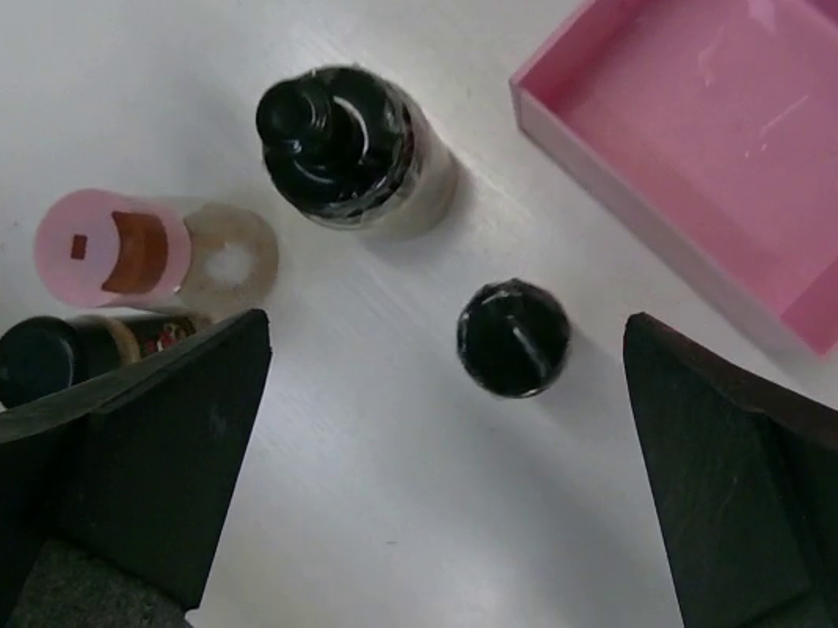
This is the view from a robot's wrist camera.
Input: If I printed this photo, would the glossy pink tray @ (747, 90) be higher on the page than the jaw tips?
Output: Yes.
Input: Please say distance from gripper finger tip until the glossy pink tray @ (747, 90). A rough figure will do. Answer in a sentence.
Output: The distance from the fingertips to the glossy pink tray is 24 centimetres.
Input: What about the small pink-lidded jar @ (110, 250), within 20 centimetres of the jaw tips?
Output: Yes.
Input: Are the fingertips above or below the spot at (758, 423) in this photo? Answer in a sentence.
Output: In the photo, the fingertips are above the spot at (758, 423).
